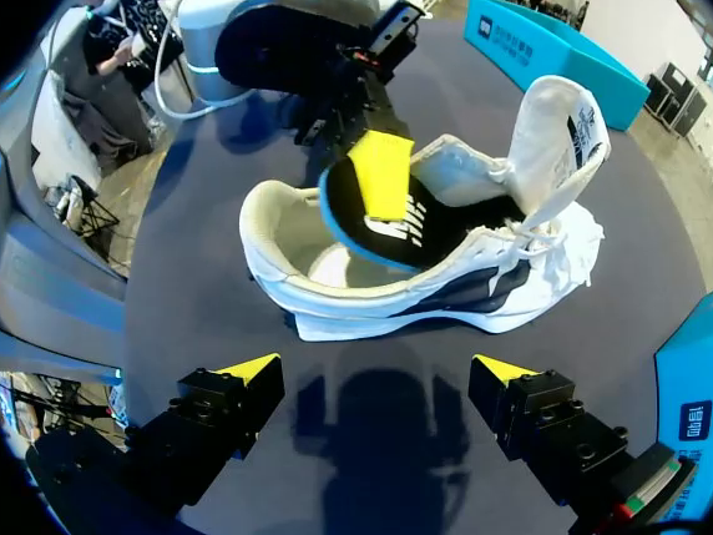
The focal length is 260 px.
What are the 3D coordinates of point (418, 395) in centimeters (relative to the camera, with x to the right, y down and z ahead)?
(4.6, 10.0, 18.2)

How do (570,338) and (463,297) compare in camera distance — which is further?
(570,338)

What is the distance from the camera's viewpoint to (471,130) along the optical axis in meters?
0.282

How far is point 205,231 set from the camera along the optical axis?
0.850ft

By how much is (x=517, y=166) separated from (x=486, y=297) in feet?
0.272

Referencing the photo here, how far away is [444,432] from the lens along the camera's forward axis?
168 mm

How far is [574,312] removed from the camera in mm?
186

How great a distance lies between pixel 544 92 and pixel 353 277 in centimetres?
16.6

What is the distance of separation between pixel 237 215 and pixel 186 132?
0.268 meters

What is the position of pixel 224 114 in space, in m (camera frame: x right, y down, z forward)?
(-0.231, -0.259, 0.352)

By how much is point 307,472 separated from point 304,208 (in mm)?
202

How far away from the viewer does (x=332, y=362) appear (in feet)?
0.650

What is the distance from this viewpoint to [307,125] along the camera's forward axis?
0.542ft

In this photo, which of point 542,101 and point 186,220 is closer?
point 542,101

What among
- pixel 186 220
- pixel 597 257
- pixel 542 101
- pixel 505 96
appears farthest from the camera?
pixel 505 96

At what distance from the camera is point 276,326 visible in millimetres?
213

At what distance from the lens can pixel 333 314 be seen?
0.491 ft

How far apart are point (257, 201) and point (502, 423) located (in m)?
0.137

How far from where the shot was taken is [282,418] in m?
0.184

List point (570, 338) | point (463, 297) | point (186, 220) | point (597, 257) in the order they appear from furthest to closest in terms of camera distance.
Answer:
point (186, 220), point (597, 257), point (570, 338), point (463, 297)

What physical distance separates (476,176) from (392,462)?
0.696 feet

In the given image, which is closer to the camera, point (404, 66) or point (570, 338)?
point (570, 338)

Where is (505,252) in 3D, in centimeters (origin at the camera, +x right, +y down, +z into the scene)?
(7.4, -0.7, 11.6)
